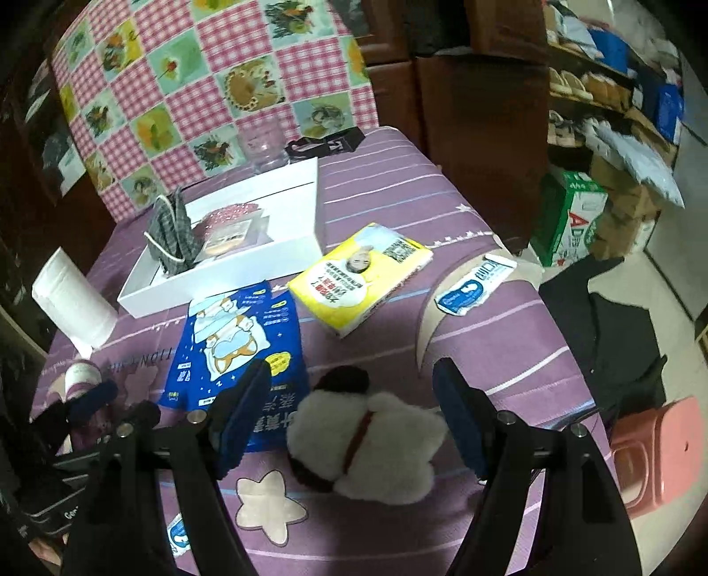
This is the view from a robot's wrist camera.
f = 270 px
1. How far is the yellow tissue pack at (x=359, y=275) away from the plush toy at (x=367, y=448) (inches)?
4.9 inches.
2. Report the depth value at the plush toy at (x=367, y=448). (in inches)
4.4 inches.
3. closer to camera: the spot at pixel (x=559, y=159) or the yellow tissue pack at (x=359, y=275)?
The yellow tissue pack at (x=359, y=275).
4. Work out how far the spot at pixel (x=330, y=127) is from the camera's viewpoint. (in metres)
0.508 metres.
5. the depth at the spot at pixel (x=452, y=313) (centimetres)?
18.3 centimetres.
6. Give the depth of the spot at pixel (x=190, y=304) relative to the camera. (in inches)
9.8 inches.
